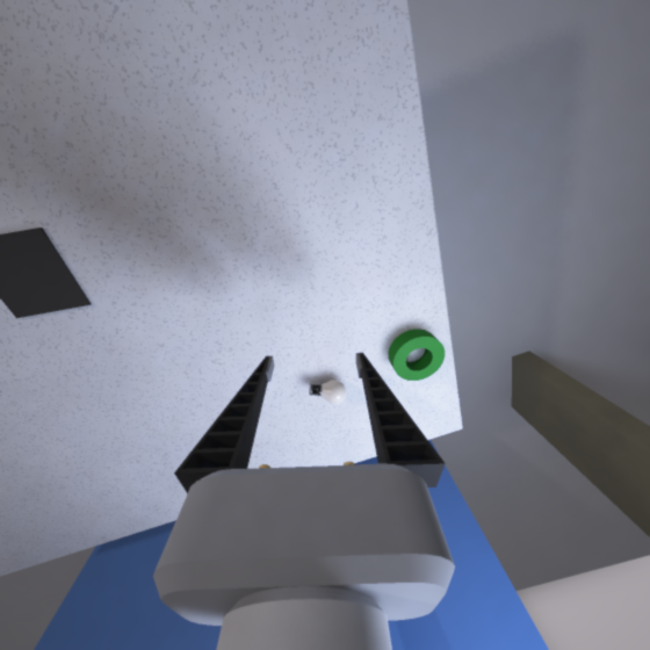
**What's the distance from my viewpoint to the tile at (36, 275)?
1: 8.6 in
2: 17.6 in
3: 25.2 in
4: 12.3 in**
1: 8.6 in

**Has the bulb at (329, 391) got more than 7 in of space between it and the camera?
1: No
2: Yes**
2: Yes

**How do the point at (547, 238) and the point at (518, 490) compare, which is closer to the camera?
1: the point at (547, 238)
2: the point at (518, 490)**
1: the point at (547, 238)

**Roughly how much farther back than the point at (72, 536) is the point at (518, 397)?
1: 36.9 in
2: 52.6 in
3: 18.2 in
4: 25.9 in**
1: 36.9 in

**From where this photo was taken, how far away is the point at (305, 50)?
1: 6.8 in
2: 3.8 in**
1: 6.8 in

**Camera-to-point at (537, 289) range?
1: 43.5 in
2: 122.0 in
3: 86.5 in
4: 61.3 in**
1: 43.5 in

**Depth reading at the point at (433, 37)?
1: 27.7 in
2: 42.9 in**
1: 27.7 in

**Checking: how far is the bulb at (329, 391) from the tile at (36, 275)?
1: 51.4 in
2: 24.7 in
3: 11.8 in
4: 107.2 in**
3: 11.8 in

